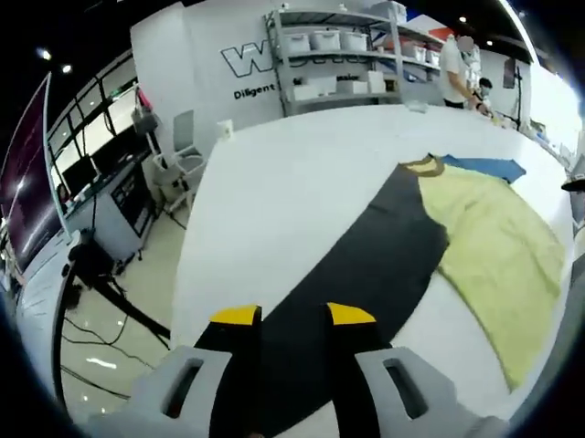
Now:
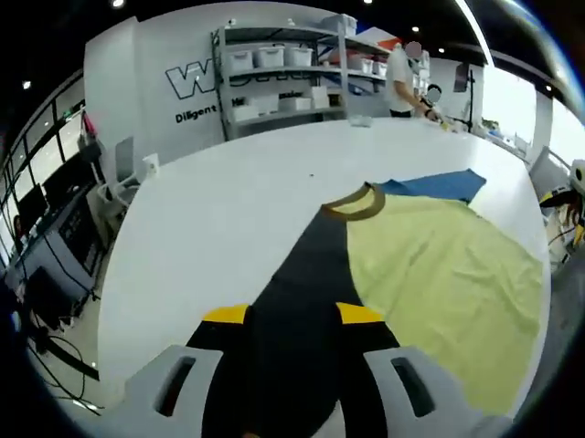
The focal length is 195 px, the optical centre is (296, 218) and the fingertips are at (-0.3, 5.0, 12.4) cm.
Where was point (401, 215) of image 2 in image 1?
[457, 179]
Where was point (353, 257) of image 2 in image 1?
[424, 198]
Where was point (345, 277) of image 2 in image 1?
[419, 211]
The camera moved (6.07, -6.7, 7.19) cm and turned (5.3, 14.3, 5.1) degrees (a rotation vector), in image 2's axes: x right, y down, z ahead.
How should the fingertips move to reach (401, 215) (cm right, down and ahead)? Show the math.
Same point in image 1: (457, 179)
Lens distortion: too large to triangulate
Depth ≈ 28.2 cm
Right of the camera ≈ 17.0 cm
Down from the camera ≈ -0.4 cm
From the fingertips = (right, down, depth) − fingertips = (17.0, -0.4, 28.2) − (-0.3, 5.0, 12.4) = (17.3, -5.4, 15.8) cm
If I closed now, would that point be between the fingertips? no
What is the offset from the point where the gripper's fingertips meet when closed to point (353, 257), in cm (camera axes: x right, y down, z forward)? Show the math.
Same point in image 1: (424, 198)
Lens distortion: too large to triangulate
Depth ≈ 22.7 cm
Right of the camera ≈ 6.9 cm
Down from the camera ≈ 4.8 cm
From the fingertips = (right, down, depth) − fingertips = (6.9, 4.8, 22.7) − (-0.3, 5.0, 12.4) = (7.2, -0.2, 10.3) cm
If I closed now, would that point be between the fingertips? no
